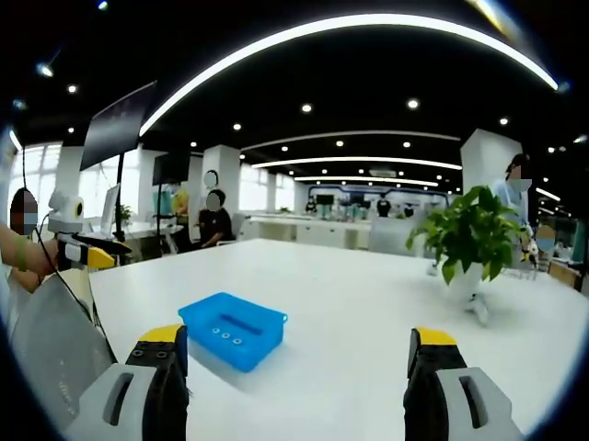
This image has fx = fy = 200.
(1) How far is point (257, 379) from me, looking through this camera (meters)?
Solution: About 0.214 m.
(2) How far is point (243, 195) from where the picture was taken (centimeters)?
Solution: Maybe 511.0 cm.
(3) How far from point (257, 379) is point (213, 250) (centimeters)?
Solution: About 87.2 cm apart.
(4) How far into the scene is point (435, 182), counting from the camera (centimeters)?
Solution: Roughly 403.7 cm.
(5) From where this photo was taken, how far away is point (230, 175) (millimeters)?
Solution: Around 4090 mm.
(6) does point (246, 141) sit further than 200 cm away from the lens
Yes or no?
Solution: yes
